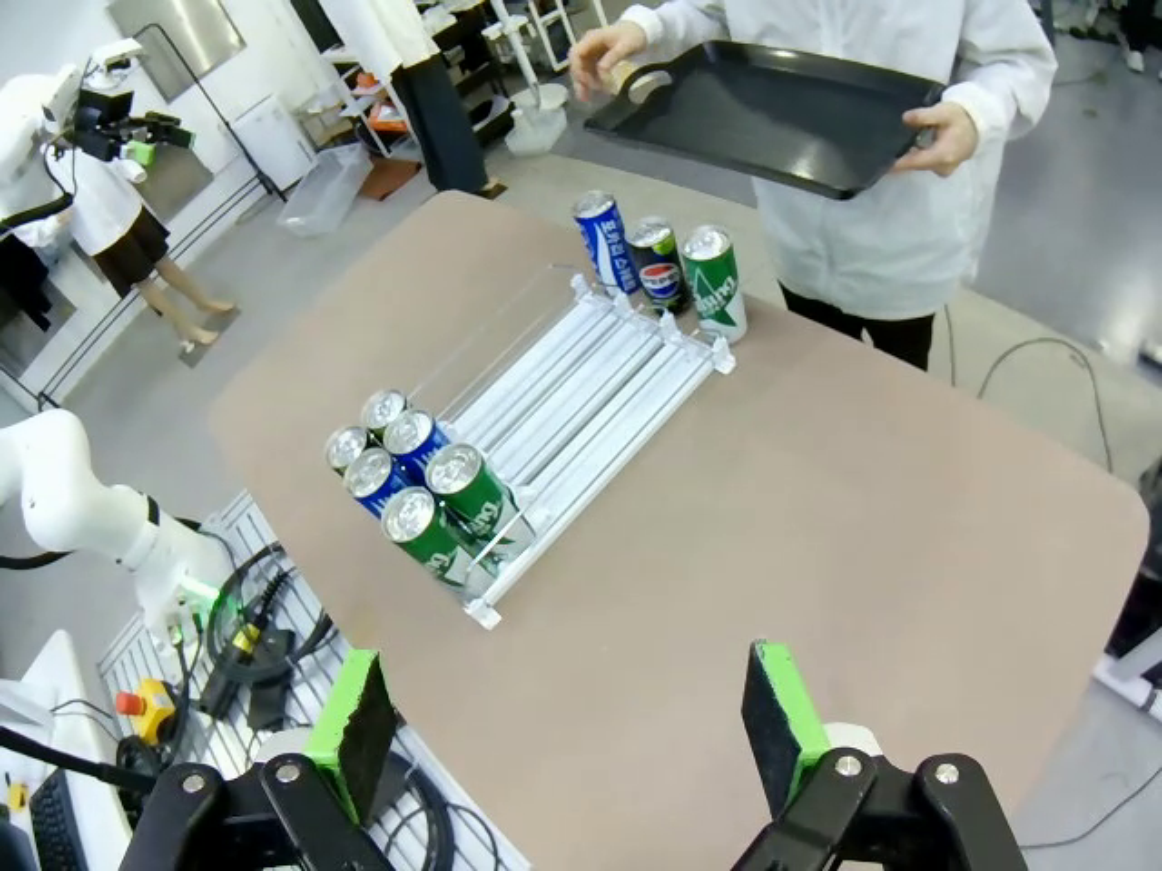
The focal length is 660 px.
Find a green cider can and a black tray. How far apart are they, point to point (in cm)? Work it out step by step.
Green cider can: pixel (709, 249), depth ≈ 62.0 cm
Black tray: pixel (796, 118), depth ≈ 56.2 cm
Offset across the image ≈ 15.0 cm
Depth offset = 62.0 - 56.2 = 5.8 cm
Total distance = sqrt(offset across the image^2 + depth offset^2) = sqrt(15.0^2 + 5.8^2) = 16.1 cm
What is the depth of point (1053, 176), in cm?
188.8
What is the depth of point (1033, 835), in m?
0.971
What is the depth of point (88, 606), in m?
2.311
